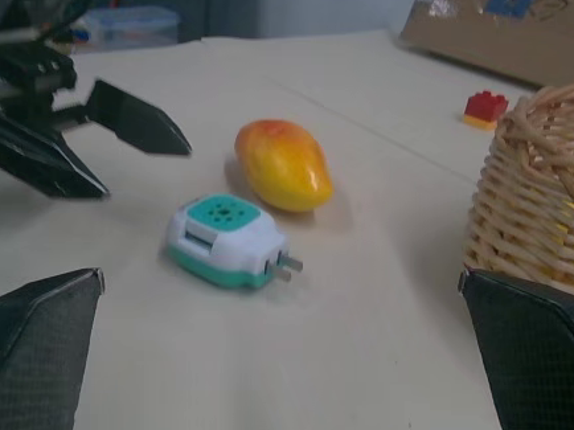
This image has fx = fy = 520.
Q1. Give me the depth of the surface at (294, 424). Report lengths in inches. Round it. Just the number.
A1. 8

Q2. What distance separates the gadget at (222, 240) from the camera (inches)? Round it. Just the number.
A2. 11

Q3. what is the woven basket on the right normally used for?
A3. it's normally used for holding or carrying things.

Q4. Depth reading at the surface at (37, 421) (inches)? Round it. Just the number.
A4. 3

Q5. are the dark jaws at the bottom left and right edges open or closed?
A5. they're open, with a wide gap between them.

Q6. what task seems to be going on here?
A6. a robot picking up objects from a table

